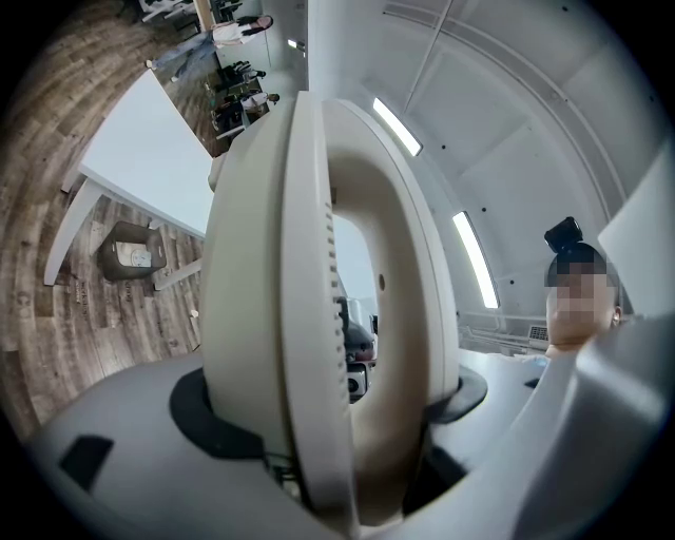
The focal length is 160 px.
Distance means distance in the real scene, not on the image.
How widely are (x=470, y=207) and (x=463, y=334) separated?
6.441 feet

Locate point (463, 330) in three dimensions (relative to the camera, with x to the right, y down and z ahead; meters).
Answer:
(2.024, 1.052, 2.070)

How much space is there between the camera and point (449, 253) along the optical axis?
224.6cm

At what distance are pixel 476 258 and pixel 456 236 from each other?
0.81 m

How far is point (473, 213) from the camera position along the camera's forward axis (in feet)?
5.29

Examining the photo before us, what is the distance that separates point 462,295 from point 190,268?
3.22m

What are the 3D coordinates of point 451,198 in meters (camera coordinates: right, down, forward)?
(1.557, -0.912, 1.810)

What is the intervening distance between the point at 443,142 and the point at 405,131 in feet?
1.85

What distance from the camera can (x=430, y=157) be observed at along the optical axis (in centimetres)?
180.6

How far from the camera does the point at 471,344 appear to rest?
1.96 m

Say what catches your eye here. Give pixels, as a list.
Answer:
- telephone [315,295]

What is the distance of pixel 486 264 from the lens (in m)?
1.27

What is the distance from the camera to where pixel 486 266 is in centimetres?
126.4

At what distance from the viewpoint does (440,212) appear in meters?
2.12

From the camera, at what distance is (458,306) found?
2248 mm
